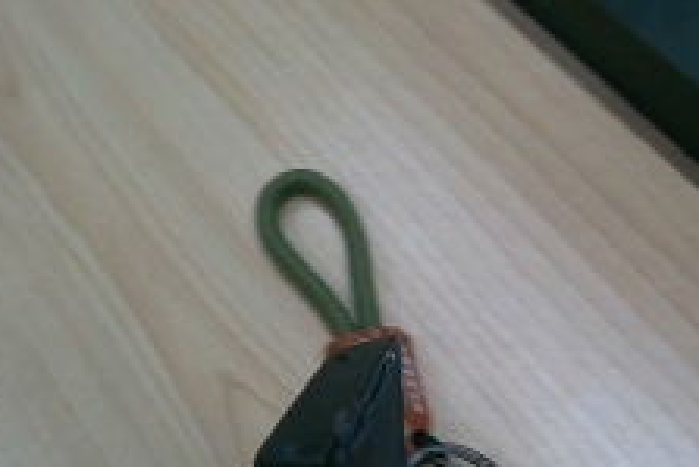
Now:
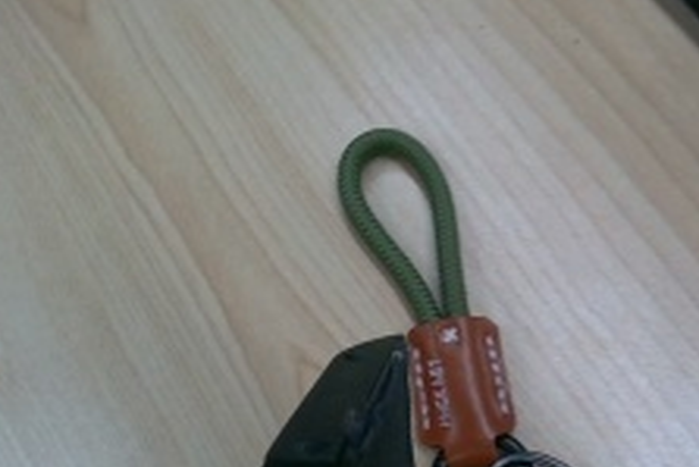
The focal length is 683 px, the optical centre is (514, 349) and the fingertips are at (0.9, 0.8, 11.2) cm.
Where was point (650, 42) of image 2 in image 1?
[535, 81]
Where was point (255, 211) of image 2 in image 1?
[181, 252]
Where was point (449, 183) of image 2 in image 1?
[360, 214]
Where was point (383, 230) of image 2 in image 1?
[301, 259]
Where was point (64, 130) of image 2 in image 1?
out of view
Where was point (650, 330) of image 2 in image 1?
[550, 330]
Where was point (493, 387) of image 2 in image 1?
[408, 389]
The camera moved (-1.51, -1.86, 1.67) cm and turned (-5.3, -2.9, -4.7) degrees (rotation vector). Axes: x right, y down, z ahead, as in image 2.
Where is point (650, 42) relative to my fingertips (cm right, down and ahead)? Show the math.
In image 1: (535, 81)
Lens distortion: small
With the camera's turn undone = (535, 81) rotated by (5.3, 2.9, 4.7) degrees = (597, 8)
Parallax in x = 597 - 650 = -53 px
Pixels from centre = 597 - 514 = 83 px
Depth = (focal length * move right - pixels from centre * move ahead) / parallax = (683 * (-1.51) - 83 * 1.67) / (-53) = (-1031.33 - 138.61) / (-53) = -1169.94 / (-53) = 22.1 cm
Right of the camera = (x - centre x) * depth / focal length = (650 - 514) * 22.1 / 683 = 4.4 cm
Down from the camera = (y - centre y) * depth / focal length = (42 - 349) * 22.1 / 683 = -9.9 cm
From the fingertips = (right, down, depth) - fingertips = (4.4, -9.9, 22.1) - (0.9, 0.8, 11.2) = (3.5, -10.7, 10.9) cm
Is that point where the fingertips would close? no
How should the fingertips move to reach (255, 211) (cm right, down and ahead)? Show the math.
In image 1: (181, 252)
Lens distortion: small
With the camera's turn undone = (181, 252) rotated by (5.3, 2.9, 4.7) degrees = (228, 164)
Parallax in y = 164 - 211 = -47 px
Pixels from centre = 164 - 349 = -185 px
Depth = (focal length * move down - pixels from centre * move ahead) / parallax = (683 * (-1.86) - (-185) * 1.67) / (-47) = (-1270.38 - (-308.95)) / (-47) = -961.43 / (-47) = 20.5 cm
Right of the camera = (x - centre x) * depth / focal length = (255 - 514) * 20.5 / 683 = -7.8 cm
Down from the camera = (y - centre y) * depth / focal length = (211 - 349) * 20.5 / 683 = -4.1 cm
From the fingertips = (right, down, depth) - fingertips = (-7.8, -4.1, 20.5) - (0.9, 0.8, 11.2) = (-8.7, -4.9, 9.3) cm
Is that point where the fingertips would close? no
